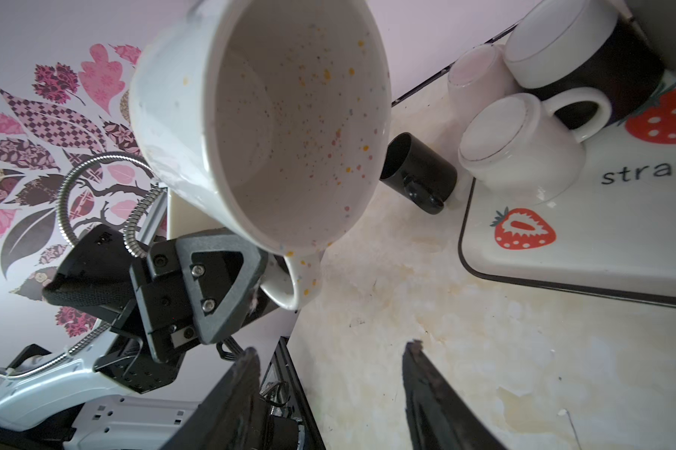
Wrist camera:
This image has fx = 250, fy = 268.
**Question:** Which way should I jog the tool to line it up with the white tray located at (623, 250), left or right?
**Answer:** Right.

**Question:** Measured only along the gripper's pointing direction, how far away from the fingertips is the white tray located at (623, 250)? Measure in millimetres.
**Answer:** 100 millimetres.

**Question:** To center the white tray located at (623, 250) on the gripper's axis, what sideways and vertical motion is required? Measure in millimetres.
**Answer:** 233 millimetres to the right and 26 millimetres down.

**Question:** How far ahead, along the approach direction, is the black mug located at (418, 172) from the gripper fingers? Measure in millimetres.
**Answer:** 289 millimetres.

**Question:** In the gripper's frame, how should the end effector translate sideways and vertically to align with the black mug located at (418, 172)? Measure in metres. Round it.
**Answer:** 0.13 metres to the right and 0.03 metres down.

